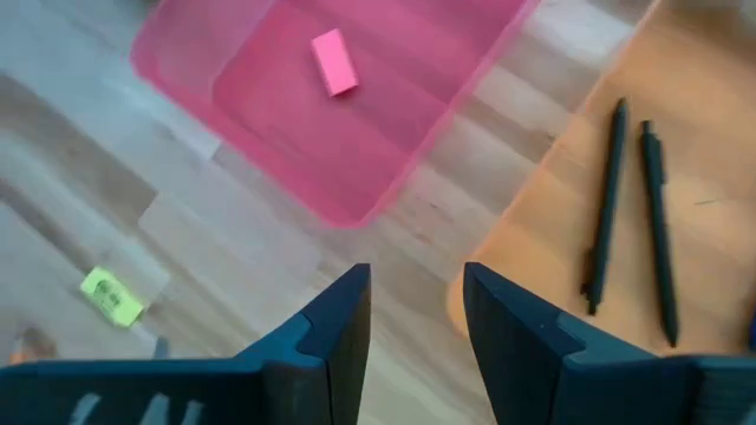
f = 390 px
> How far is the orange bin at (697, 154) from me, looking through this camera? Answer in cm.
25.3
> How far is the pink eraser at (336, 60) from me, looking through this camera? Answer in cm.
28.3
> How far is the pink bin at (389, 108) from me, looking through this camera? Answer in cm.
28.4
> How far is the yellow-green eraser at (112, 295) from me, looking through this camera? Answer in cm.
29.5
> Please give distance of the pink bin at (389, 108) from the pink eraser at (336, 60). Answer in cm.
5.3
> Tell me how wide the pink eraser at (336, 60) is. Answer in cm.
2.3
